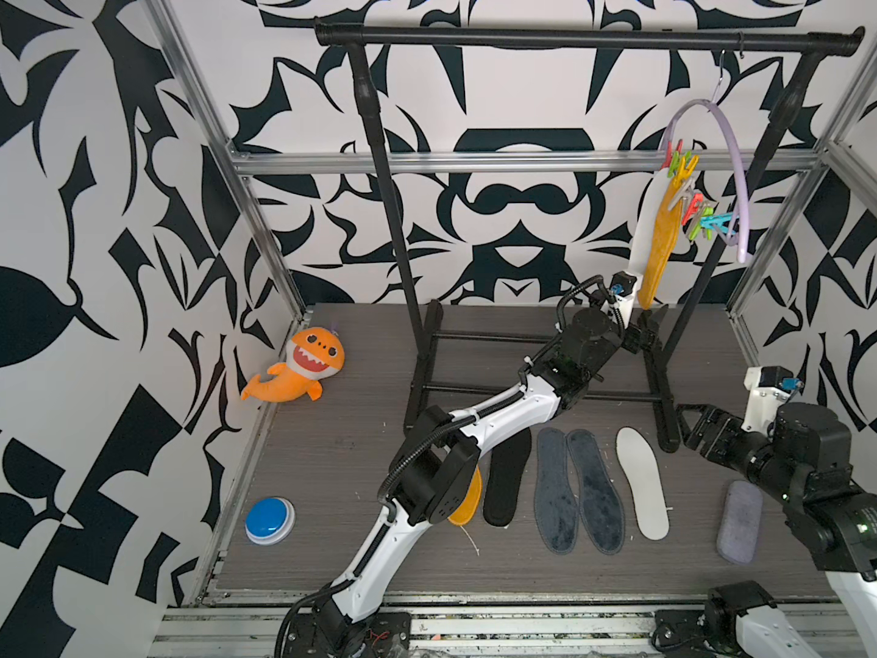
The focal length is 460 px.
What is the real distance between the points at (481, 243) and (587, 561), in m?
0.73
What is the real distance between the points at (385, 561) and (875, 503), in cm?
55.7
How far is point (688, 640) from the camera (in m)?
0.75
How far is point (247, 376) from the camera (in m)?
1.03
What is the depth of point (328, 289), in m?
1.23
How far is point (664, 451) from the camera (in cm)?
97.4
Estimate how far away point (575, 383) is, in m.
0.71
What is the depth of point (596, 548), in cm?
84.9
